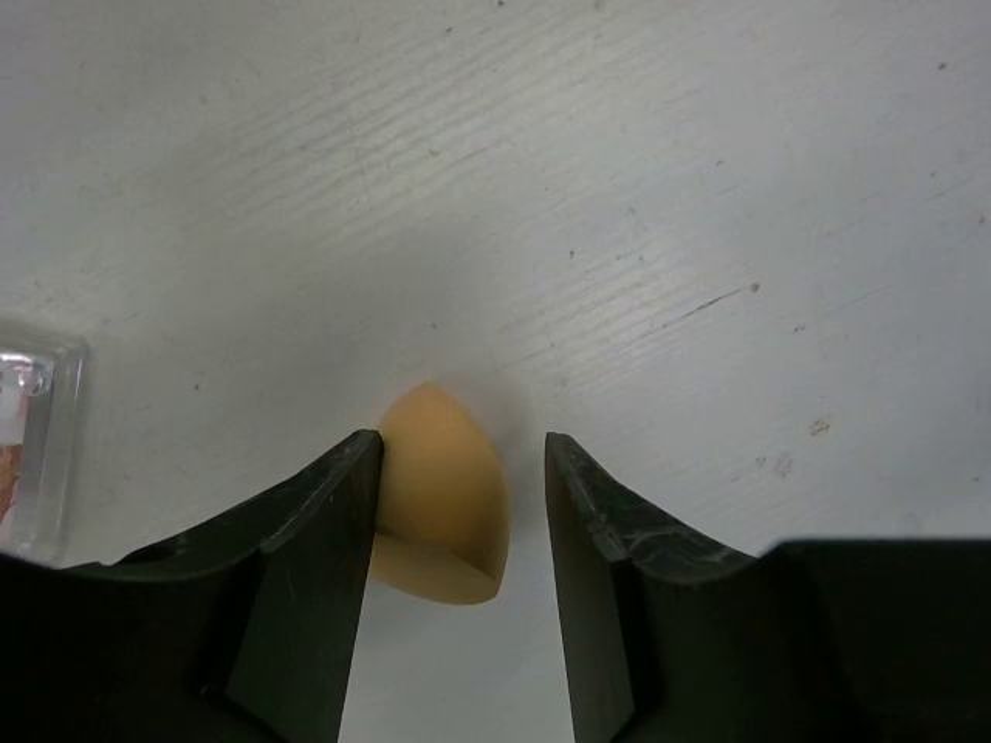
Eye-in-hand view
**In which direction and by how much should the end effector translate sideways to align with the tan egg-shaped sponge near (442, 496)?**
5 millimeters to the left.

